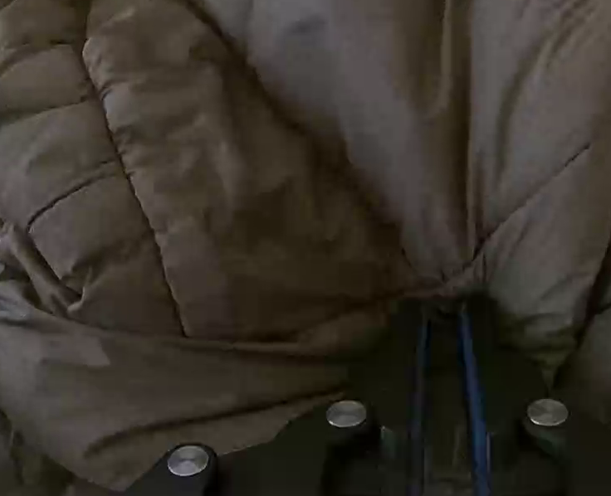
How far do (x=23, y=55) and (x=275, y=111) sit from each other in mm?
79

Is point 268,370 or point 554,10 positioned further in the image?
point 268,370

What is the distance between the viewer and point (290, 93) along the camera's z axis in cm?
12.1

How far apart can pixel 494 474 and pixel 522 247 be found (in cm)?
4.9

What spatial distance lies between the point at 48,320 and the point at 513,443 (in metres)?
0.102

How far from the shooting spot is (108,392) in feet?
0.351

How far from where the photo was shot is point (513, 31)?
0.095 metres

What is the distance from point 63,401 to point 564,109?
12.7 centimetres

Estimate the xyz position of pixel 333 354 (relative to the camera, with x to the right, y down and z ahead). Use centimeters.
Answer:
(0.6, 2.4, 11.5)

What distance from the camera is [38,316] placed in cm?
11.1

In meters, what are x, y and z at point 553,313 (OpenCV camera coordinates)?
(0.049, 0.014, 0.094)

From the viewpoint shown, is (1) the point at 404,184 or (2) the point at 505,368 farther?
(1) the point at 404,184

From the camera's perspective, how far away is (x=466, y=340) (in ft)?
0.310

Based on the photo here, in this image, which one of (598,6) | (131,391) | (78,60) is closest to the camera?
(598,6)

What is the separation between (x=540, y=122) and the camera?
0.300 ft

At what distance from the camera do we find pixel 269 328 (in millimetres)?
115

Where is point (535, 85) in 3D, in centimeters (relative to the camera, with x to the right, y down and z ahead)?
(4.6, -3.3, 9.2)

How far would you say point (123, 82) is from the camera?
0.119m

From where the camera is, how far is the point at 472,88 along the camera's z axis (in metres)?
0.101

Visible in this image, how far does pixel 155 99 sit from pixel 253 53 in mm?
28

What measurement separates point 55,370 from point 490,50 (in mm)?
122

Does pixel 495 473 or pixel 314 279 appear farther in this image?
pixel 314 279

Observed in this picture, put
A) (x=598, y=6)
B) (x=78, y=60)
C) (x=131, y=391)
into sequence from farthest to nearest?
(x=78, y=60) → (x=131, y=391) → (x=598, y=6)
